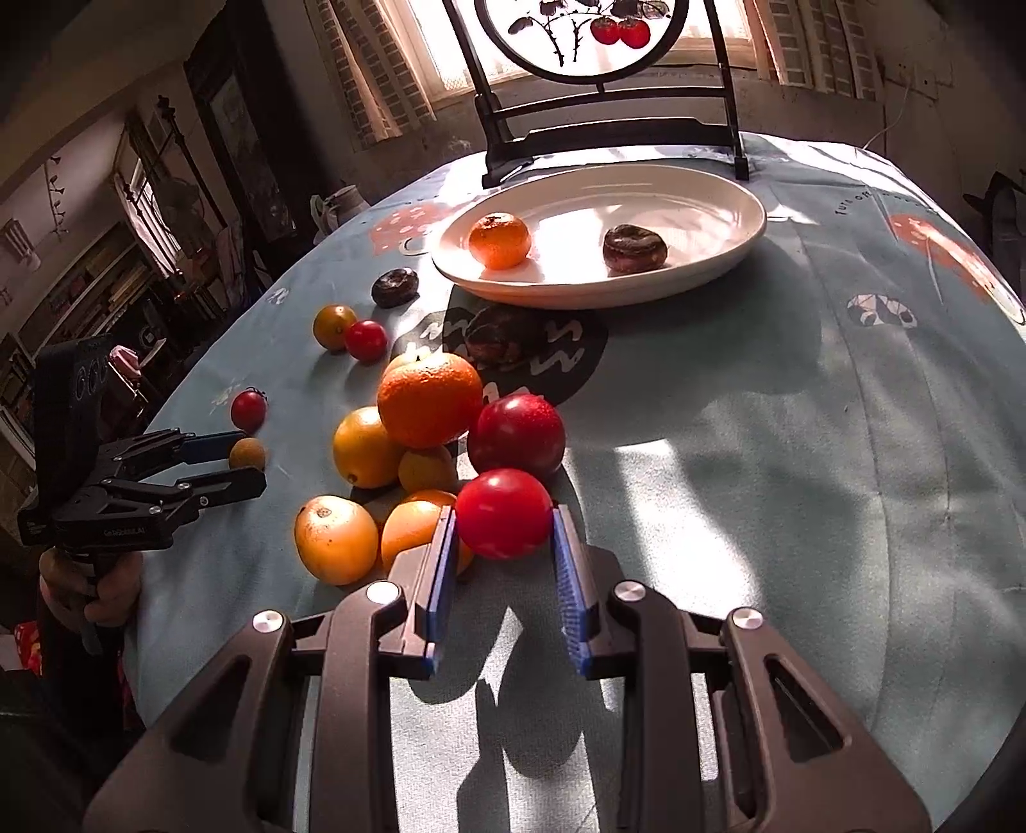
Q1. If the dark brown wrinkled fruit at (397, 288) and the red fruit at (518, 432) swapped places, would the dark brown wrinkled fruit at (397, 288) look smaller to the camera afterward?
A1. no

Q2. Nudging the white plate at (706, 218) so it sits further from the image's vertical centre line means moving it which way, left or right?
A2. right

